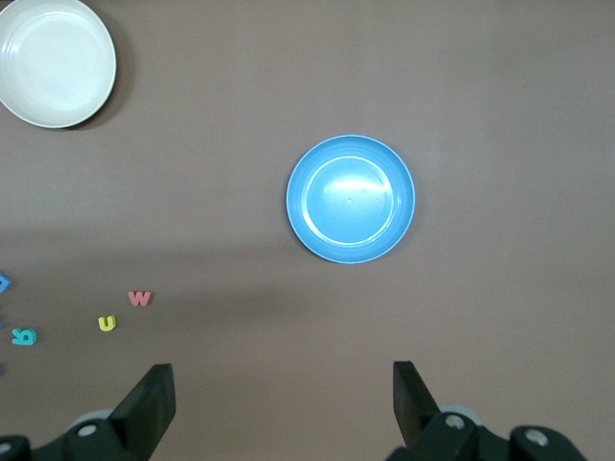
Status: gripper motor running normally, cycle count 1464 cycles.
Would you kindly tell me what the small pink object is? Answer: It is a small letter that looks like a W.
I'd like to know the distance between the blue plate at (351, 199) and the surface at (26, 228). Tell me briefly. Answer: 53.3 cm
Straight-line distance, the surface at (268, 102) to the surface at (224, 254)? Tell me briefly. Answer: My estimate is 25.2 cm.
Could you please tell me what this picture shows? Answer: The picture shows a blue plate, a white plate and a few small colourful letters on a plain greyish-brown surface, with dark gripper fingers at the bottom edge.
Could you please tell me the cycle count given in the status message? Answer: The cycle count is 1464 cycles.
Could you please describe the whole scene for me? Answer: A plain greyish-brown surface holds a round blue plate and a round white plate that is partly cut off at the upper left. Several small colourful letters are scattered on the left side. Two dark gripper fingers reach in from the bottom edge.
